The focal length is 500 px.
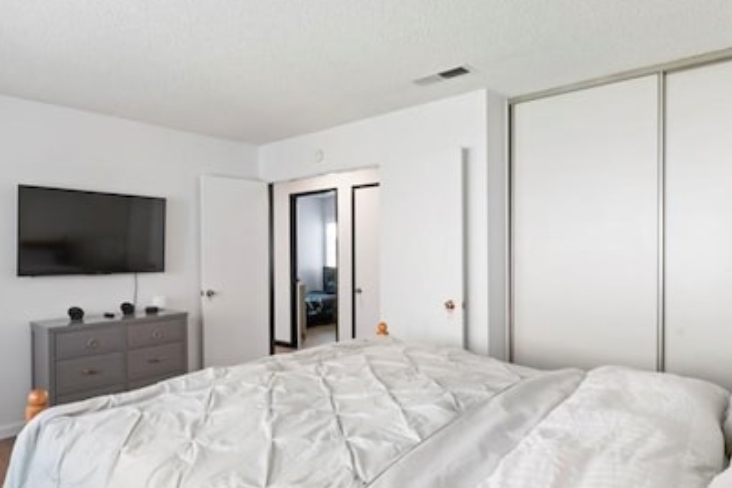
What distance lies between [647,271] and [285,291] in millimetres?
3915

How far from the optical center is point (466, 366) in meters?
2.37

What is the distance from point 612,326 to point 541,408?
1733 millimetres

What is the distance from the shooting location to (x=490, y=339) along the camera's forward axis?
3554 millimetres

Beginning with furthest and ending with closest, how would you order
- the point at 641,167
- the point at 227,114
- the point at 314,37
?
the point at 227,114 → the point at 641,167 → the point at 314,37

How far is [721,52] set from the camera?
2.96 metres

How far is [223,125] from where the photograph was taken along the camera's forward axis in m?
4.19

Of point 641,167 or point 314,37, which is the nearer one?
point 314,37

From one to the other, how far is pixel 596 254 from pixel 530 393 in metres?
1.72

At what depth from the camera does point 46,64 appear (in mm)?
2731

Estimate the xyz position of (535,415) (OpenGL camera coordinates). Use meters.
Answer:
(0.57, -0.59, -1.77)

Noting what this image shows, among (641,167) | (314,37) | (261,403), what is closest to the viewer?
(261,403)

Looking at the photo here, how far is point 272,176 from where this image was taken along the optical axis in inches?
194

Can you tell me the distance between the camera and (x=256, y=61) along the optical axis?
282 centimetres

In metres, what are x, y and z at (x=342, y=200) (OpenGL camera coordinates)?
(-0.31, 0.52, -6.10)

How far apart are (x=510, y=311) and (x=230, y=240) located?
252 centimetres

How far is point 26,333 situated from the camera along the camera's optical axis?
3.31 metres

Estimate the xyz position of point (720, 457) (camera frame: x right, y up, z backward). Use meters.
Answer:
(0.93, -0.57, -1.42)

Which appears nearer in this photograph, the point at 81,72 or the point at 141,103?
the point at 81,72

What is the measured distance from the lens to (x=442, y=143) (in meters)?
3.73

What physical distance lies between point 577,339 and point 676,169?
1175 millimetres

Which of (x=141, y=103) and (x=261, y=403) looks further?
(x=141, y=103)

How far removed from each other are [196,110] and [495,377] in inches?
114
